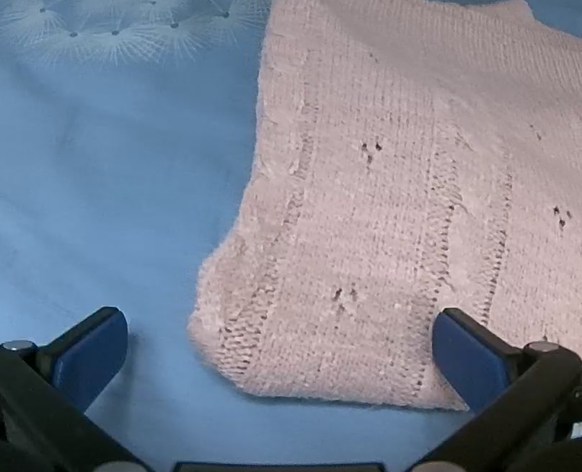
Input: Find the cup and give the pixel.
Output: I don't see the cup anywhere in the frame.
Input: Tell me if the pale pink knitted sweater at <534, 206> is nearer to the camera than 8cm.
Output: No.
